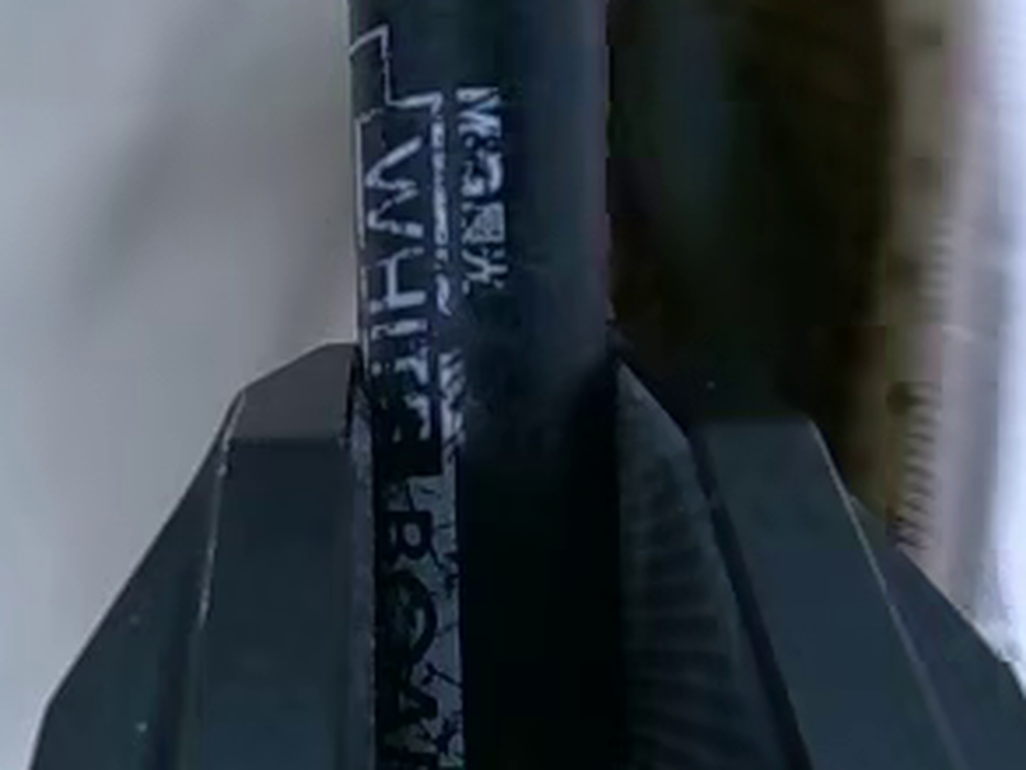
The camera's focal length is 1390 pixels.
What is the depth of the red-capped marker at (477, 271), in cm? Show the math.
Real size ~ 1.7 cm
Edge pixels: (358, 276), (603, 266)
Size in pixels = sqrt((603 - 358)**2 + (276 - 266)**2) = 245 px
Distance = focal length * real size / size in pixels = 1390 * 1.7 / 245 = 9.6 cm
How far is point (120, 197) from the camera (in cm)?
20.7
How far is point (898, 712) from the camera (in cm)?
6.2
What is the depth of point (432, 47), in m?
0.10
